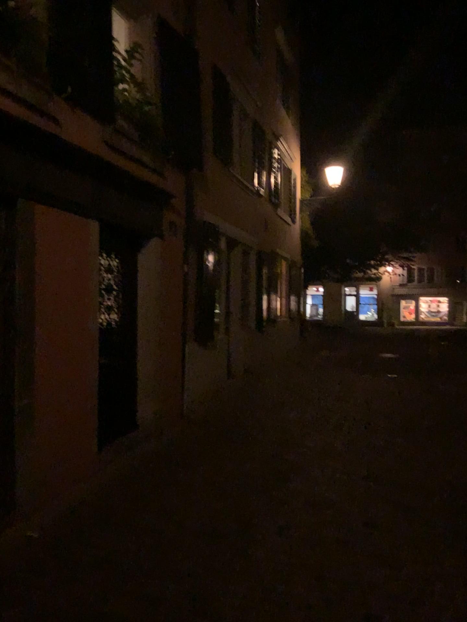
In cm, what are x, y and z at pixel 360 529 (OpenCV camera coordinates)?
(80, 141, 324)

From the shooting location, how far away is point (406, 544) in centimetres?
306

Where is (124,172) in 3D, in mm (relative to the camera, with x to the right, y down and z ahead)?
(-980, -1191, 4691)

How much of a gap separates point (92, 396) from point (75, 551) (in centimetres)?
147

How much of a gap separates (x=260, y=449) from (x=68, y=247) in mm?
2494

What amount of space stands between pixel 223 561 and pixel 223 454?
174 centimetres

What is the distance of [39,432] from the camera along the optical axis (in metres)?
3.64

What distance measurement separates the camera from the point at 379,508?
11.6 ft

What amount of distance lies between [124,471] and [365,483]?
6.25ft

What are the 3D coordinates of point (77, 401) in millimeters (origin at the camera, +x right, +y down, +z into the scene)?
(-1222, 765, 4102)

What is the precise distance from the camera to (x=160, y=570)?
2.84 metres

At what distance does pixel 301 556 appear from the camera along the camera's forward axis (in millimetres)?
2959

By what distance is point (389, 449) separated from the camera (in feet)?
15.7

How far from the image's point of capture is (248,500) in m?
3.71

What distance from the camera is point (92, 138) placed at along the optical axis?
4.20 meters

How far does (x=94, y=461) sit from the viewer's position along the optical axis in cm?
437

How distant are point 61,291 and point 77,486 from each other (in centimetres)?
147
